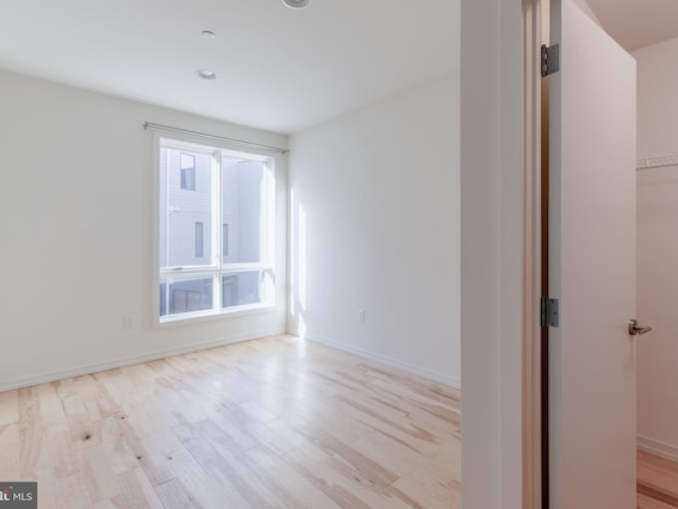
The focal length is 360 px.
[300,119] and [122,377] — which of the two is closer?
[122,377]

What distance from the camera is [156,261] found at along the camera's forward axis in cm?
384

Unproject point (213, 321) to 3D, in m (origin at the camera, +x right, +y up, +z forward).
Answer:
(-1.49, -0.79, 4.30)

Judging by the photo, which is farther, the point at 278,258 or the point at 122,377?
the point at 278,258

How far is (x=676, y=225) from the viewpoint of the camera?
7.22 ft

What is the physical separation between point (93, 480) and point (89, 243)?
230 cm

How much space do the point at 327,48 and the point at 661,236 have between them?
254 centimetres

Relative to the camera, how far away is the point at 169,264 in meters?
4.03

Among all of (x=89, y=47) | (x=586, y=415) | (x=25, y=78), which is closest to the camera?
(x=586, y=415)

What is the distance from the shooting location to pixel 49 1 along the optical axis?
6.96ft

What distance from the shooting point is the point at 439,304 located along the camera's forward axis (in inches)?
128

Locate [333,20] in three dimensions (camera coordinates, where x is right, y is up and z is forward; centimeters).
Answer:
(-4, 149, 232)

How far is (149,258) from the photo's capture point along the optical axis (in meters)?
3.80

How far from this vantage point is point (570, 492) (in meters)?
1.26

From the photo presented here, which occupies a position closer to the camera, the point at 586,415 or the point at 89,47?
the point at 586,415

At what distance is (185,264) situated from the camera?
417 cm

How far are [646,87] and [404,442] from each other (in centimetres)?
270

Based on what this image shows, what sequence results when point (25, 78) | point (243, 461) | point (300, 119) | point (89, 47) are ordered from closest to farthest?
1. point (243, 461)
2. point (89, 47)
3. point (25, 78)
4. point (300, 119)

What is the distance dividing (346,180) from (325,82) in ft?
3.65

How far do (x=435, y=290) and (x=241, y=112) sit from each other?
2.82 m

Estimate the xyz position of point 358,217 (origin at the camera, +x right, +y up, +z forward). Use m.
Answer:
(0.21, 0.40, 3.97)

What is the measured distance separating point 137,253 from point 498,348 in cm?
364

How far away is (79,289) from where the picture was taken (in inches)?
134
